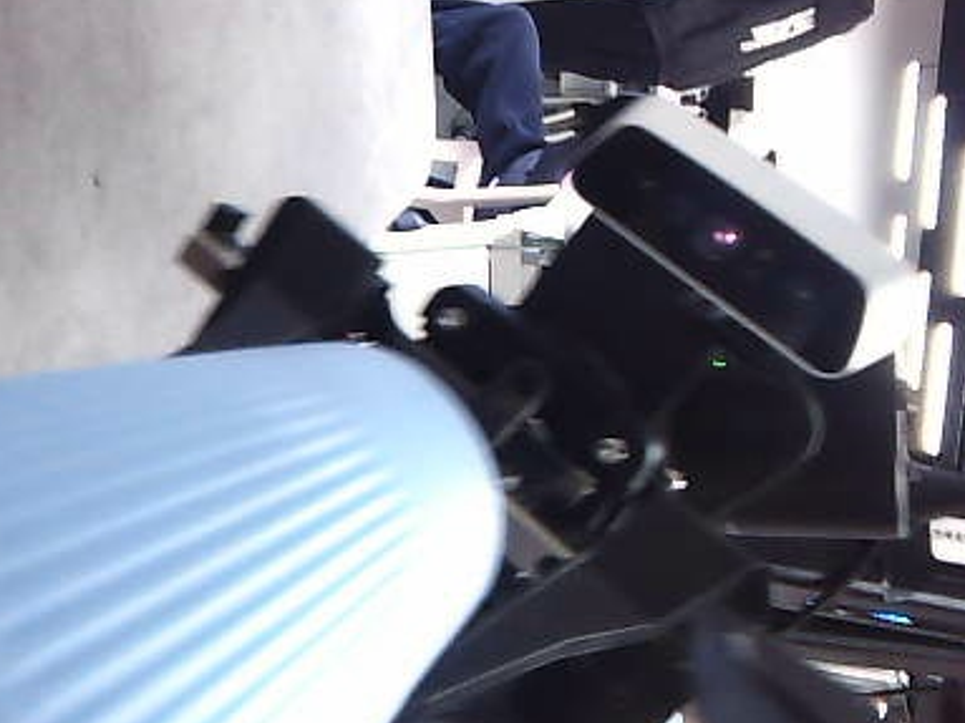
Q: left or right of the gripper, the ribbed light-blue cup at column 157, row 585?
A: left
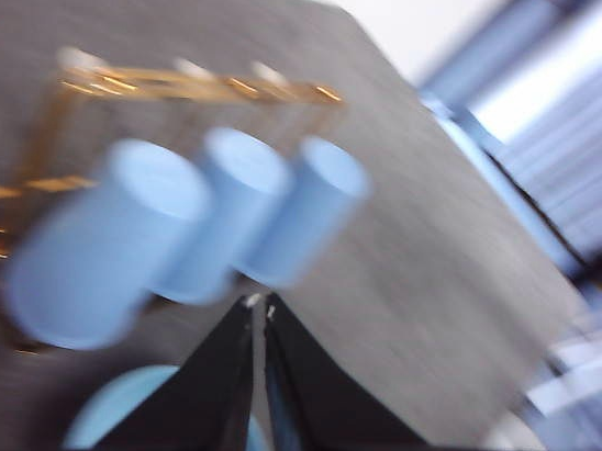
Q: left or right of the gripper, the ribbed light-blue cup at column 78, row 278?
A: left
